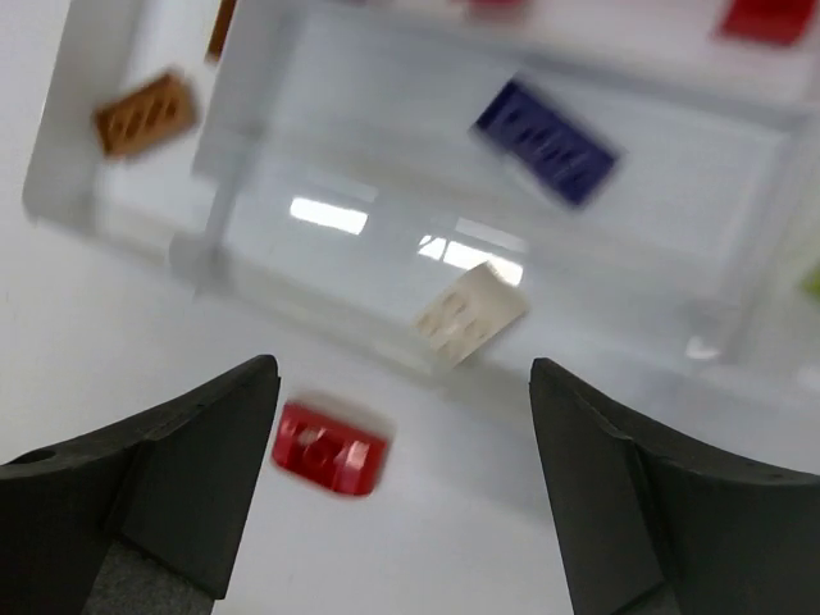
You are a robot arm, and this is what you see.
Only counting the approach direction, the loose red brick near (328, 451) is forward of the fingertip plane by 3.1 centimeters.
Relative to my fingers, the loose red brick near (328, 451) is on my left.
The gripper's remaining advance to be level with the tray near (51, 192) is 16.5 centimeters.
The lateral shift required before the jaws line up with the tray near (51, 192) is 22.2 centimeters to the left.
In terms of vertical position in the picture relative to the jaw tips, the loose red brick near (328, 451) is further down.
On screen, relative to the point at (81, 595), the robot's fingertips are higher.
